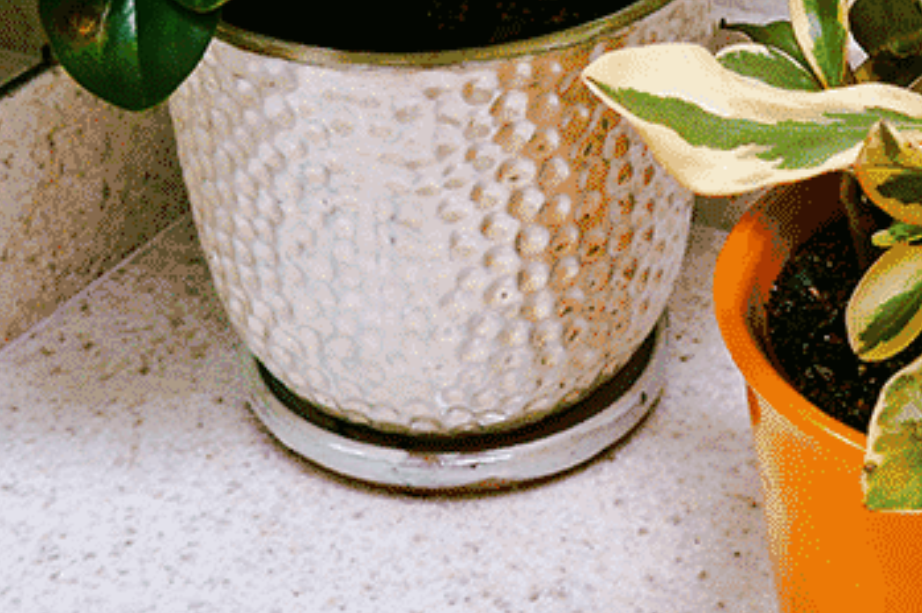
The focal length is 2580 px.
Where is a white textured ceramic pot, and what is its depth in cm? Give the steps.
Pixel: (437, 228)
Opposite edges: (194, 212), (685, 239)
Size in the image = sqrt((685 - 194)**2 + (239 - 212)**2) = 492 px
Real size ~ 13.0 cm
Depth = focal length * real size / size in the image = 2580 * 13.0 / 492 = 68.2 cm
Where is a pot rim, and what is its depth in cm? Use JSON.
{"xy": [804, 416], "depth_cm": 58.4}
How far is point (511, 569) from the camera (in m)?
0.702
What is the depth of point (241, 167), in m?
0.685
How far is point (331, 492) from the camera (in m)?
0.732
